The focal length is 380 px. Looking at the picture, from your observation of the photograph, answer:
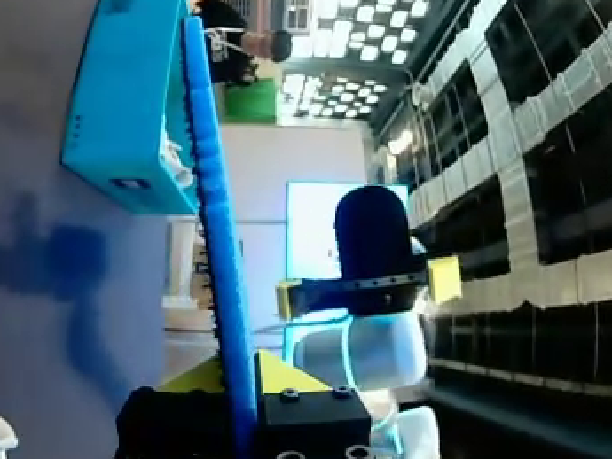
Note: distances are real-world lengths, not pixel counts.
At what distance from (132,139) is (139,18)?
0.204 meters

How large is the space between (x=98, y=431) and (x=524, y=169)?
5.960 metres

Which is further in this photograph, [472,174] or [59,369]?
[472,174]

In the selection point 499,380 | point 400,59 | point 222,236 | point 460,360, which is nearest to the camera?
point 222,236

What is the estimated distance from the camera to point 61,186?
1.342 ft

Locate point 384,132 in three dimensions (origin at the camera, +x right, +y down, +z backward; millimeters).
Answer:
(1955, -2343, -8854)

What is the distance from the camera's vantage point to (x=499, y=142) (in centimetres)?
546.5

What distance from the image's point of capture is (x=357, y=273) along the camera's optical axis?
31.2cm

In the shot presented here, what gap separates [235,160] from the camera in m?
2.685

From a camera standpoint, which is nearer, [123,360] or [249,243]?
[123,360]

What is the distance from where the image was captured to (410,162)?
8.241 meters

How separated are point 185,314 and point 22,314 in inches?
74.31

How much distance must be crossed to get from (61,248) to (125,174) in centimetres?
13.6

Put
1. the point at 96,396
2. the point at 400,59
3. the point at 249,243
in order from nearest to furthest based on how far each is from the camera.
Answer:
the point at 96,396 → the point at 249,243 → the point at 400,59

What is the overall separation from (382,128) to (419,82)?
1.490 metres

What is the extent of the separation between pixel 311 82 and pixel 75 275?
8.264 metres

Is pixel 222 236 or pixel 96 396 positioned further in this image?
pixel 96 396

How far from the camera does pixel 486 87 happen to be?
562.8 cm

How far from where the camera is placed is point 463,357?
6441 mm

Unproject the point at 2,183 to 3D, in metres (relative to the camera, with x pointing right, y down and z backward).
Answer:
(-0.297, -0.043, -0.280)

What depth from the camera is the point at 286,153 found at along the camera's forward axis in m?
2.755

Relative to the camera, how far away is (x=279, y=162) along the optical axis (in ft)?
8.925

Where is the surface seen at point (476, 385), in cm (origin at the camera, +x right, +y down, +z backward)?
(318.4, 282.4, -593.6)
